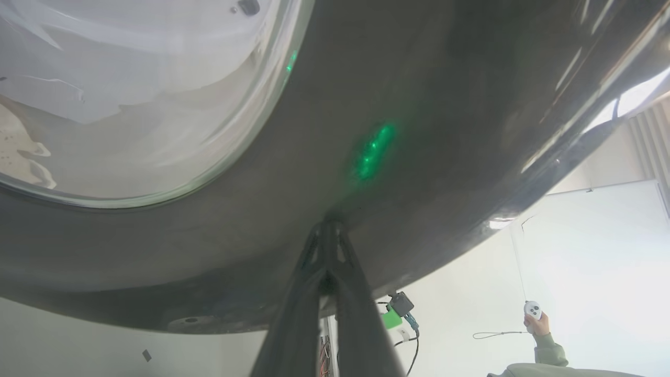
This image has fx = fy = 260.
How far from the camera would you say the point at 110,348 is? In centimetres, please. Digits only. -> 47.6
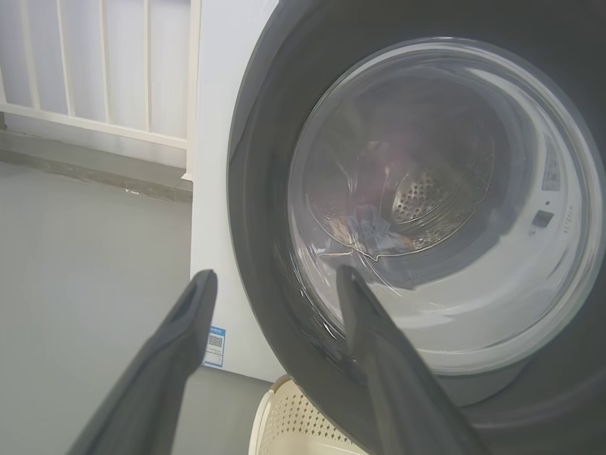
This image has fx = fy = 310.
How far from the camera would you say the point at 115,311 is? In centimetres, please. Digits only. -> 70.0
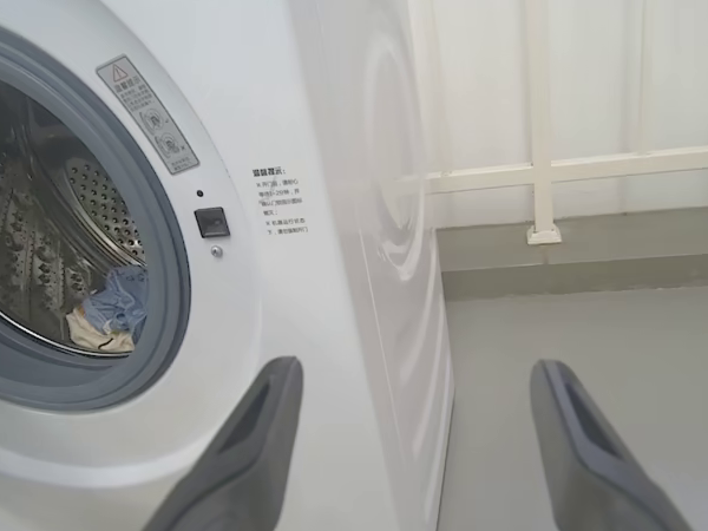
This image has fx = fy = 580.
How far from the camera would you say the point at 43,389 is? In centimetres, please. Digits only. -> 55.1
